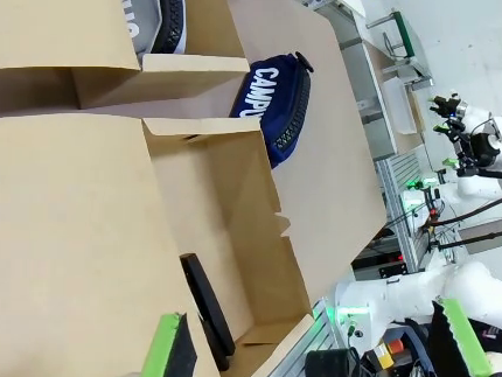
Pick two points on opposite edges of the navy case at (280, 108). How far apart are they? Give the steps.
True span ≈ 10.8 cm
Edges: (237, 95), (305, 116)
Apparent span = √((305 − 237)² + (116 − 95)²) = 71 px
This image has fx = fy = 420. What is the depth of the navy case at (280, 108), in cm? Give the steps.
Depth = focal length × true span ÷ apparent span = 420 × 10.8 ÷ 71 = 63.9 cm
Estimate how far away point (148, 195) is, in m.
0.284
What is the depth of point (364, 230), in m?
0.977
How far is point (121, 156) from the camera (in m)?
0.263
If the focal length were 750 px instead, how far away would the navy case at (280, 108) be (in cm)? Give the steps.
Depth = focal length × true span ÷ apparent span = 750 × 10.8 ÷ 71 = 114.1 cm
